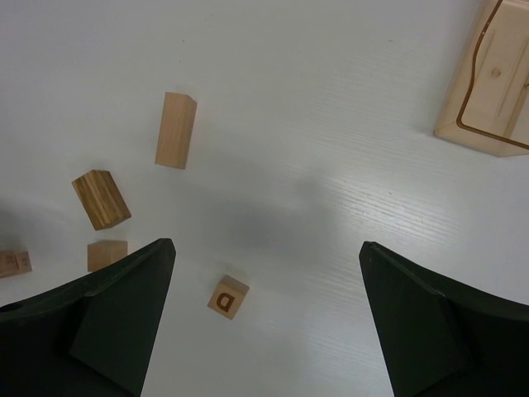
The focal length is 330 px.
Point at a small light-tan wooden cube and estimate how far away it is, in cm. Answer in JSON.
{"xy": [226, 299], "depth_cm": 33.0}
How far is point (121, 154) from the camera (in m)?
0.37
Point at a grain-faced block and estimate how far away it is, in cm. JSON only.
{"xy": [96, 189], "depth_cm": 34.2}
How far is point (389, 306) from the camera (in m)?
0.11
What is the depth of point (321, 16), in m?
0.33
